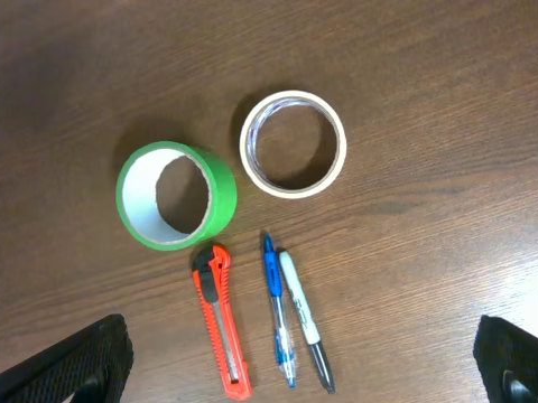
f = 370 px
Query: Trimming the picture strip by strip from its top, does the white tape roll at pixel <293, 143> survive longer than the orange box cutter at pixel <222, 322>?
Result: no
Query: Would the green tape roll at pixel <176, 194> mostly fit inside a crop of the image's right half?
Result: no
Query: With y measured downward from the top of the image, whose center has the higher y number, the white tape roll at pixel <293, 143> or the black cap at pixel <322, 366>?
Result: the black cap
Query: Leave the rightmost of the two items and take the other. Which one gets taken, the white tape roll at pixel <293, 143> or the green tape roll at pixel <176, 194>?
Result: the green tape roll
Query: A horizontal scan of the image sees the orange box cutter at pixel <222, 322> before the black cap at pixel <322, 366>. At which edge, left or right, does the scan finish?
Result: right
